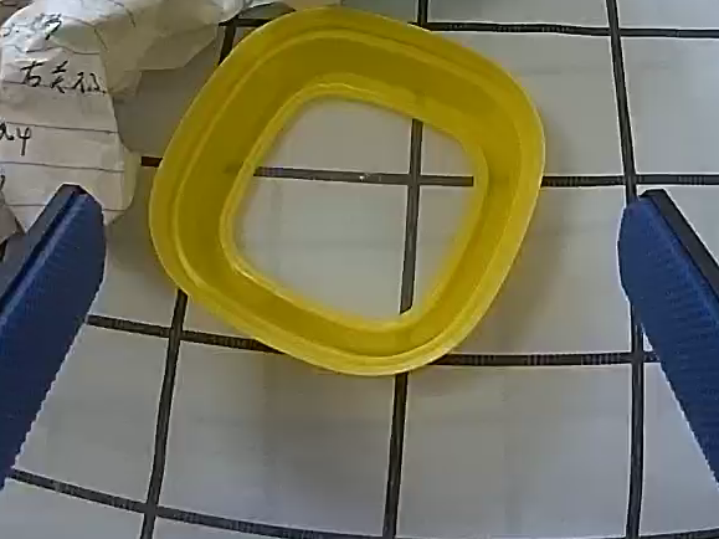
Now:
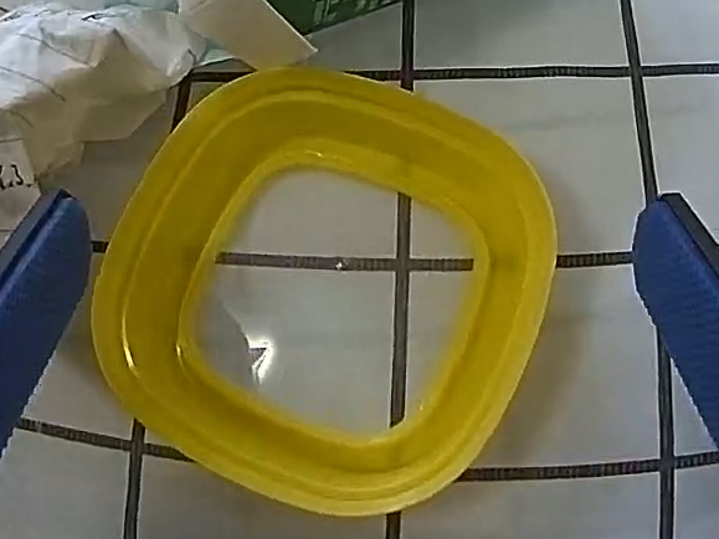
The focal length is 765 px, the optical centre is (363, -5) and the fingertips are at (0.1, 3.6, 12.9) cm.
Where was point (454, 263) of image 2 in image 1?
[458, 180]
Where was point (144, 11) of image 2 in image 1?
out of view
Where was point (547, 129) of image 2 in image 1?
[539, 75]
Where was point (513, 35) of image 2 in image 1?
out of view
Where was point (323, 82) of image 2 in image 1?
[354, 23]
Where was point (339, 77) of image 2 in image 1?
[369, 18]
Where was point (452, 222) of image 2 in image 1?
[458, 145]
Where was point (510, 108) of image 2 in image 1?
[509, 56]
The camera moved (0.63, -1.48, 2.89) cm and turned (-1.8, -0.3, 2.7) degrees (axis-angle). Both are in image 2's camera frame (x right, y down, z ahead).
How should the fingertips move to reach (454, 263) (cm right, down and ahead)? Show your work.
In image 1: (458, 180)
Lens distortion: small
Corrected for the turn = (458, 180) rotated by (1.8, 0.3, -2.7) degrees = (469, 150)
Parallax in y = 150 − 263 = -113 px
Pixels from centre = 150 − (-5) = 155 px
Depth = (focal length × move down − pixels from centre × move ahead) ÷ parallax = (765 × (-1.48) − 155 × 2.89) ÷ (-113) = (-1132.2 − 447.95) ÷ (-113) = -1580.15 ÷ (-113) = 14.0 cm
Right of the camera ≈ 1.8 cm
Down from the camera ≈ 5.2 cm
Offset = (right, down, depth) − fingertips = (1.8, 5.2, 14.0) − (0.1, 3.6, 12.9) = (1.7, 1.6, 1.1) cm
Between the fingers? maybe
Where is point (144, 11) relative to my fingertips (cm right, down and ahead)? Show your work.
In image 1: out of view, so can't triangulate
Depth ≈ 14.4 cm
Right of the camera = (x − centre x) × depth ÷ focal length = (144 − 363) × 14.4 ÷ 765 = -4.1 cm
Down from the camera = (y − centre y) × depth ÷ focal length = (11 − (-5)) × 14.4 ÷ 765 = 0.3 cm
Offset = (right, down, depth) − fingertips = (-4.1, 0.3, 14.4) − (0.1, 3.6, 12.9) = (-4.2, -3.3, 1.5) cm
Between the fingers? no
